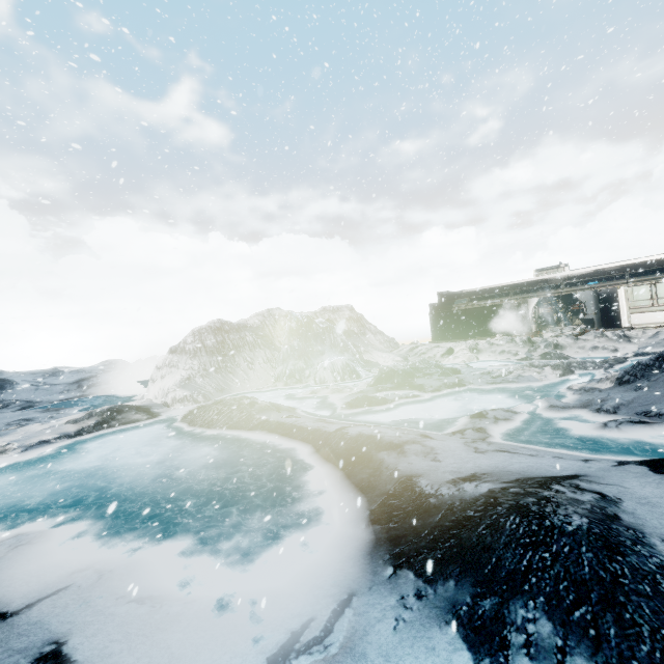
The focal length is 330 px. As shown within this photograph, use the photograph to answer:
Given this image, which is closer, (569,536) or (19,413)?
(569,536)

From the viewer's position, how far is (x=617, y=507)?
3.93 meters

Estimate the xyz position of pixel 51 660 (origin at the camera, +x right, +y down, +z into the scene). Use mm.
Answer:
(-2932, 3431, 3469)

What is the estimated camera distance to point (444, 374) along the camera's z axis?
15977 millimetres

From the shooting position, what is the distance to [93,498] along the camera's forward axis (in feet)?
26.8

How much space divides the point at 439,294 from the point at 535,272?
8.54m

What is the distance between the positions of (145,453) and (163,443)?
97cm

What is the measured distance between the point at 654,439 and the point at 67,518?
42.2 feet

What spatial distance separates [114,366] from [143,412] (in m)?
72.7

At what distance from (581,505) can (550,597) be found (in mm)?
1345

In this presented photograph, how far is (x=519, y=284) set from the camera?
2847 centimetres

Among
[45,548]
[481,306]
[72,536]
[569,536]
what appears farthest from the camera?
[481,306]

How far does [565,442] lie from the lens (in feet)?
26.7

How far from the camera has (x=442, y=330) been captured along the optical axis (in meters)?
31.2

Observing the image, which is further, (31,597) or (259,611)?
(31,597)

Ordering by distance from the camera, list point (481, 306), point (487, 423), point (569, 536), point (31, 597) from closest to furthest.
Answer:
point (569, 536)
point (31, 597)
point (487, 423)
point (481, 306)

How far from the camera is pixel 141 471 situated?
9.71 meters

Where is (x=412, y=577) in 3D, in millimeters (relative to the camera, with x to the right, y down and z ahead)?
(937, 2858, 3867)

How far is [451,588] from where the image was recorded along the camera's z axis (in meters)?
3.54

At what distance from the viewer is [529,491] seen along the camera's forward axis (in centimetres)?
443

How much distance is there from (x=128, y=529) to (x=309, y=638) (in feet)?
15.7

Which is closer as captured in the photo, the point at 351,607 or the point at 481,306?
the point at 351,607

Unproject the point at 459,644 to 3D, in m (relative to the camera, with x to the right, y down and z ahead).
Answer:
(1.15, 2.82, 3.00)
